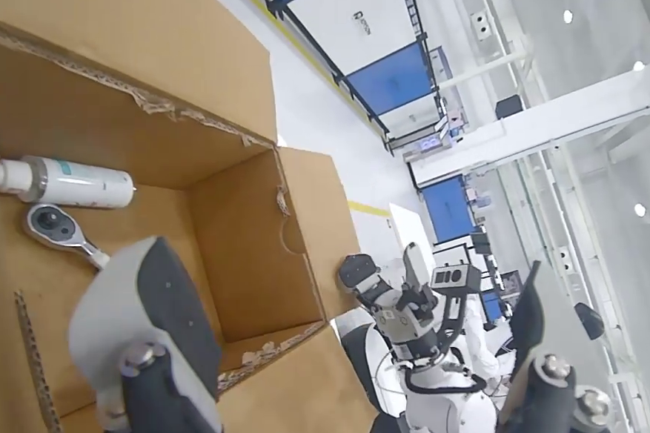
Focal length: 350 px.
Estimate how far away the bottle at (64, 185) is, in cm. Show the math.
Real span ≈ 3.9 cm
Opposite edges: (63, 205), (67, 160)
Span in pixels = √((67 − 63)² + (205 − 160)²) = 45 px
Depth = focal length × real span / span in pixels = 350 × 3.9 / 45 = 30.3 cm
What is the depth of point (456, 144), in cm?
618.3
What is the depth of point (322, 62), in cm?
378.1
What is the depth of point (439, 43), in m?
5.702
